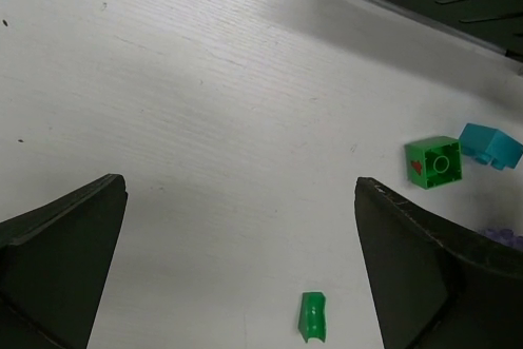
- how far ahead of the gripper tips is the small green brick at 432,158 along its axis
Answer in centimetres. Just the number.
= 10.1
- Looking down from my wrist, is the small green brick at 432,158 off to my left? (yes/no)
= no
